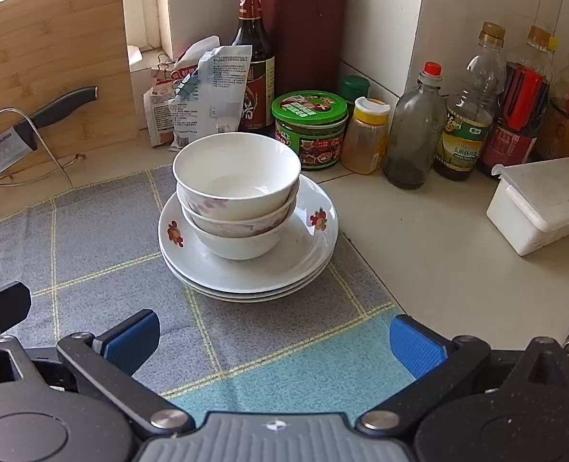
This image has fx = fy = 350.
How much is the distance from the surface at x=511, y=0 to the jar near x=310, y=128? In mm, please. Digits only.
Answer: 377
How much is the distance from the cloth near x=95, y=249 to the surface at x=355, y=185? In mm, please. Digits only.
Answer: 335
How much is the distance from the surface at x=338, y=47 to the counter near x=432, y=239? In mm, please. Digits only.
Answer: 318
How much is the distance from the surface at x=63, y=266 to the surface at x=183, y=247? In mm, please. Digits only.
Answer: 152
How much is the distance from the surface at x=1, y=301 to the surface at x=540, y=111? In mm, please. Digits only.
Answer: 617
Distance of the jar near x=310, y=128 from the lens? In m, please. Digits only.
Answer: 0.432
